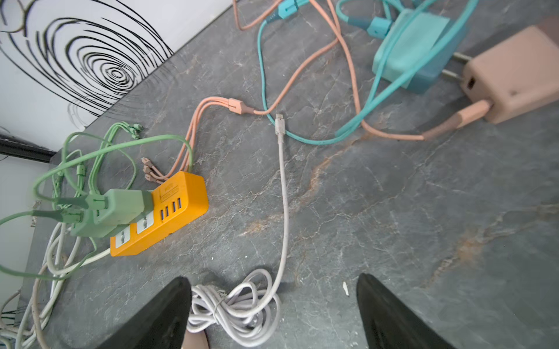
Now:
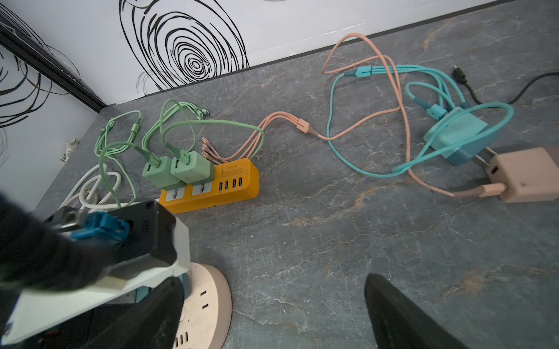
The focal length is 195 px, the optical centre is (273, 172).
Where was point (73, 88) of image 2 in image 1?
[10, 149]
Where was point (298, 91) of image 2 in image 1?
[224, 63]
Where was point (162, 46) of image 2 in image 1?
[69, 66]
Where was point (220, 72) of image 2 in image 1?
[147, 72]
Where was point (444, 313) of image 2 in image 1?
[440, 298]
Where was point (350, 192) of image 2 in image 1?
[303, 171]
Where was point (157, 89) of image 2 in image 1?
[94, 116]
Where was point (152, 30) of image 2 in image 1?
[47, 53]
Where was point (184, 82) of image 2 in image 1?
[116, 98]
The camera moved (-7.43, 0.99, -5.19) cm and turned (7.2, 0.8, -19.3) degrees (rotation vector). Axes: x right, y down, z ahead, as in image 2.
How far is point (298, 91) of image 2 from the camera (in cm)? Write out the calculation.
In image 1: (224, 63)
Lens distortion: small, but non-square pixels can throw off triangulation
Estimated depth ≈ 35.7 cm
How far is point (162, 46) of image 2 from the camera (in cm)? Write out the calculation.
In image 1: (69, 66)
Lens distortion: small, but non-square pixels can throw off triangulation
Estimated depth ≈ 49.1 cm
